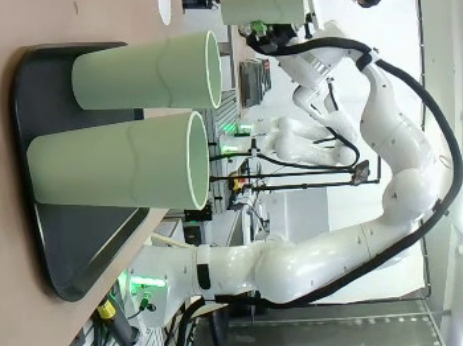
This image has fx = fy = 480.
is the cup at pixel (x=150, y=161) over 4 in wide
No
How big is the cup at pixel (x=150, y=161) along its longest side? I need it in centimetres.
About 16.4 cm
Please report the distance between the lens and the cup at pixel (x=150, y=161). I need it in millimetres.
About 378 mm
